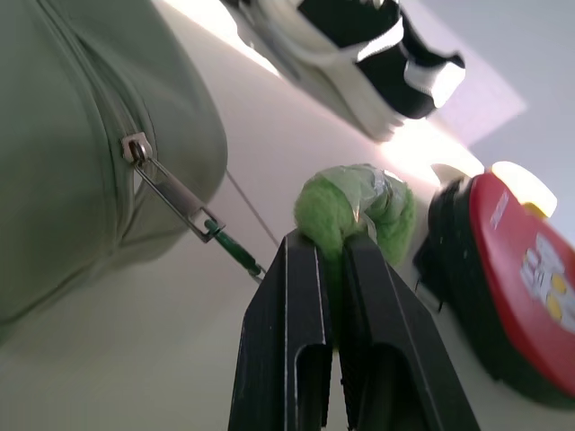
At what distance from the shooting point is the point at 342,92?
387 millimetres

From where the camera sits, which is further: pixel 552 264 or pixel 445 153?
pixel 445 153

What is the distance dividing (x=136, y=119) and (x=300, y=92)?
1.001ft

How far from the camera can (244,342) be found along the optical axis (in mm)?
60

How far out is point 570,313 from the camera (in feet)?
1.094

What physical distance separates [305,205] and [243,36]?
1.196ft

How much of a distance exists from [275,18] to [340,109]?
119 mm

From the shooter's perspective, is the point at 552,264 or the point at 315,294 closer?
the point at 315,294

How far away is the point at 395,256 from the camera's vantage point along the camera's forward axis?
0.110 meters

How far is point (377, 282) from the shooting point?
0.067 metres

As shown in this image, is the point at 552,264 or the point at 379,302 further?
the point at 552,264

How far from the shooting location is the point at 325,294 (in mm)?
65

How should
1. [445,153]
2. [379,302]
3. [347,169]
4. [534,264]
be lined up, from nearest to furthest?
[379,302] < [347,169] < [534,264] < [445,153]

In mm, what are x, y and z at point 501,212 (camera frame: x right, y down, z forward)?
(222, -3, 357)

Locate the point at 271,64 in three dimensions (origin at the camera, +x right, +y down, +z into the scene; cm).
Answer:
(-1.2, -16.9, 39.4)

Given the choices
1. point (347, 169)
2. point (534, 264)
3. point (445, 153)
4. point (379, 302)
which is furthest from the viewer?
point (445, 153)

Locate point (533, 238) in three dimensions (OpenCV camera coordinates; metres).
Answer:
(0.264, 0.024, 0.369)

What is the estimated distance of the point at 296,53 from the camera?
37.7 centimetres

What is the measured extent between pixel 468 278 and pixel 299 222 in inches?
11.12

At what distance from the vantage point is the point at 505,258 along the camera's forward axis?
322 mm

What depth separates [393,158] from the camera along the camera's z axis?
1.407 feet

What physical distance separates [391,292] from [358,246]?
1.4 cm
